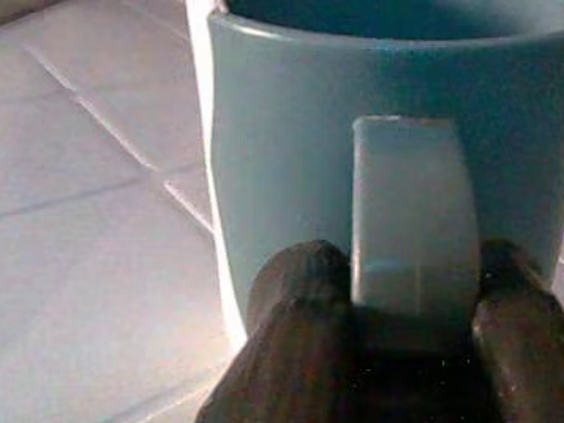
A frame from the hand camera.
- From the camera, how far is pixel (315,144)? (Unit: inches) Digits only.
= 3.7
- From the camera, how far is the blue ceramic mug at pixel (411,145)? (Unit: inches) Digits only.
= 3.2
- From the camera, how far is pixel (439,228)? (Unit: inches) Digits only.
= 2.8
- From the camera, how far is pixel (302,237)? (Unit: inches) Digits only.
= 3.8
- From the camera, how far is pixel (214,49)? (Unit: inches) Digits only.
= 4.0
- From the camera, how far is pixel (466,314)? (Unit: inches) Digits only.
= 2.8
